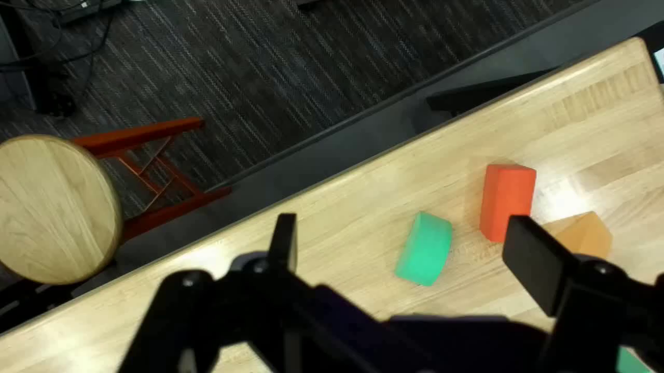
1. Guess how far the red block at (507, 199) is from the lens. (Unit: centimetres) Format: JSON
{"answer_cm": 37.9}
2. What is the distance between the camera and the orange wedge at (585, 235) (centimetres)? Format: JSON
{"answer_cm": 39.9}
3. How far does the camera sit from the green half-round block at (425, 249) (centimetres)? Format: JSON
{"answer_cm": 39.6}
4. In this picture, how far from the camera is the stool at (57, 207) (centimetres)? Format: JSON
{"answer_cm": 80.5}
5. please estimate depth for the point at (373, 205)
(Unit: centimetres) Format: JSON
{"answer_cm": 43.2}
